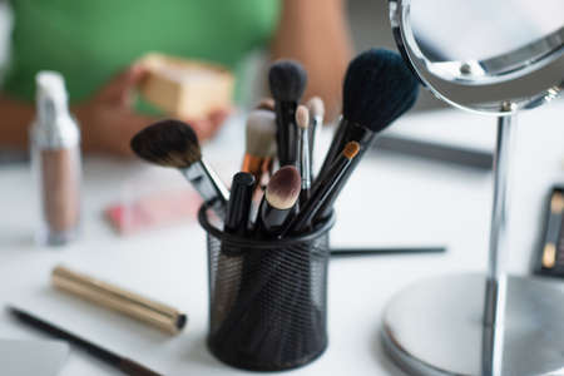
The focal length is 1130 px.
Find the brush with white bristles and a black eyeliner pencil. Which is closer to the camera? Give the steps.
Brush with white bristles: at (303, 151), depth ~ 85.3 cm
Black eyeliner pencil: at (385, 251), depth ~ 105.1 cm
Comparison: 85.3 < 105.1
Closer: brush with white bristles
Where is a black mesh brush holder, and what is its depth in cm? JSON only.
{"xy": [267, 297], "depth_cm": 83.7}
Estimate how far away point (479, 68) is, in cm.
88.0
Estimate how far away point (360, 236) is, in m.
1.08
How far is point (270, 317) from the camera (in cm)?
84.3
